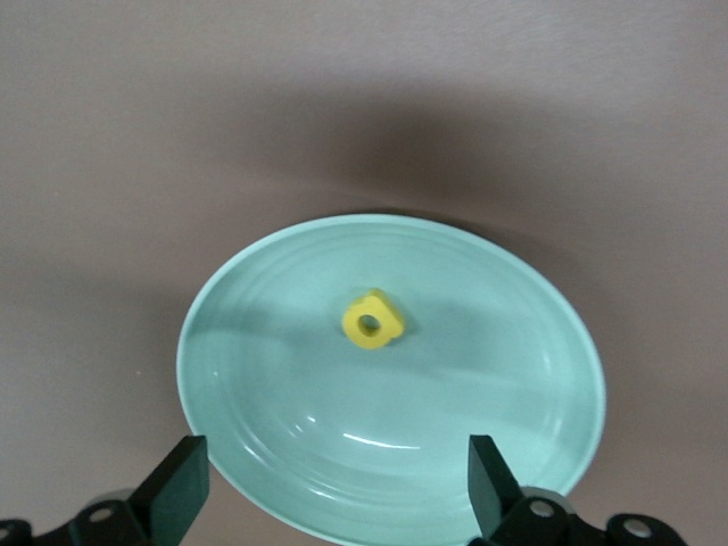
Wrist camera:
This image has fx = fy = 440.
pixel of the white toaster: not in the image
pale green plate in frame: yes
